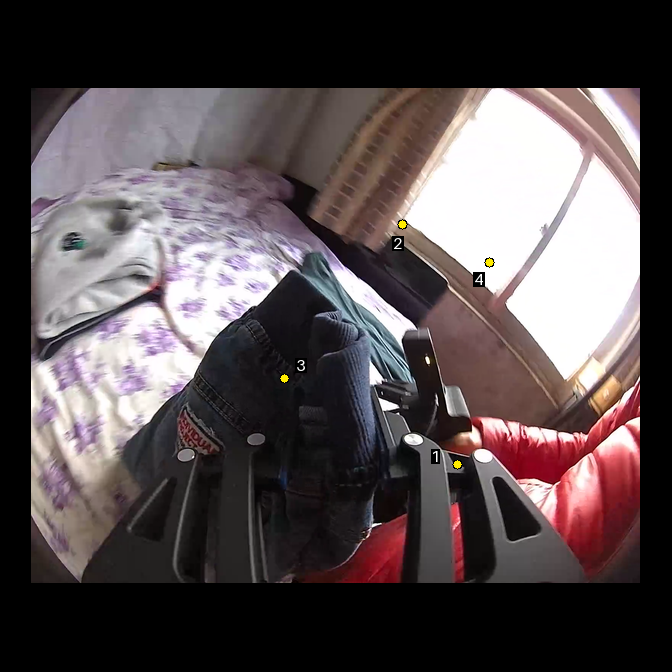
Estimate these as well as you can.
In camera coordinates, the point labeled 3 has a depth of 10.5 cm.
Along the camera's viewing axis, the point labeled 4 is 78.5 cm out.
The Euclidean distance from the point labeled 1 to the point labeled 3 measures 8.3 cm.
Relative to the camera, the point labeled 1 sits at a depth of 6.9 cm.
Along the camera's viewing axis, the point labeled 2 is 86.4 cm out.
